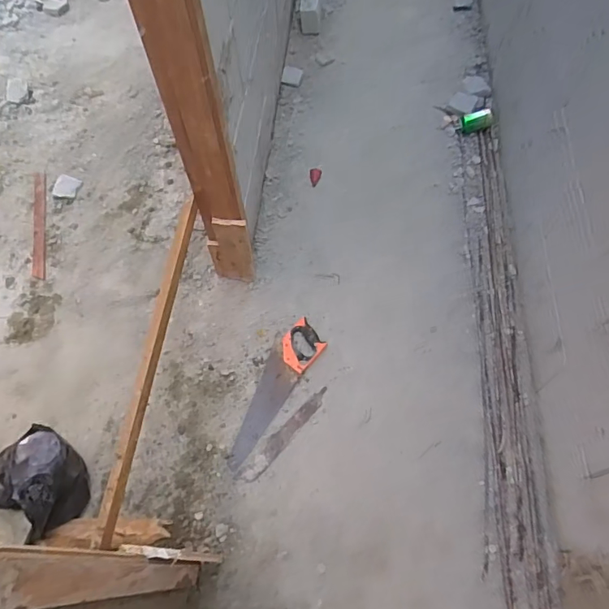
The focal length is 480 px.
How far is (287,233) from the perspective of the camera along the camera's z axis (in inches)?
62.13

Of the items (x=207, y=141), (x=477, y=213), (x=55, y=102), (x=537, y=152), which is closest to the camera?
(x=207, y=141)

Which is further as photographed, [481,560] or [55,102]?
[55,102]

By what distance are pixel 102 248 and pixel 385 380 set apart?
0.999 meters

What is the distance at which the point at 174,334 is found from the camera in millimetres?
1412

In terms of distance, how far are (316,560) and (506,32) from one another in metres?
1.769

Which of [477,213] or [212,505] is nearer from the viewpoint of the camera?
[212,505]

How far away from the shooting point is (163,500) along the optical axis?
1.199m

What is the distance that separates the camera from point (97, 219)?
64.48 inches

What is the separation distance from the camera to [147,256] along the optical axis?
1552 millimetres

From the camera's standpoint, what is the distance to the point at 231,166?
3.734 ft

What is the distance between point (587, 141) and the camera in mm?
1068

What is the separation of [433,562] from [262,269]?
2.987 ft

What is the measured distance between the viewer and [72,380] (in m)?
1.351

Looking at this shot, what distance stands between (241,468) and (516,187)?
1.169 meters

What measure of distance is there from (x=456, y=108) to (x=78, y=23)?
175.1 centimetres

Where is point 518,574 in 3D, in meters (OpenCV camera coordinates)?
(0.478, 0.603, 1.074)

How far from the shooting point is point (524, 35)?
1.512 meters

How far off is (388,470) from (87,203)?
4.342ft

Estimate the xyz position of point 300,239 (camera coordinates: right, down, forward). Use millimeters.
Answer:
(-12, -211, 1576)

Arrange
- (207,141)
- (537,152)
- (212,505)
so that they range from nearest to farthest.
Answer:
(207,141) → (212,505) → (537,152)

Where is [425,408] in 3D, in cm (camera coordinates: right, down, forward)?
(31.9, 27.4, 126.3)

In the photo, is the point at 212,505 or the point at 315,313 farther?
the point at 315,313
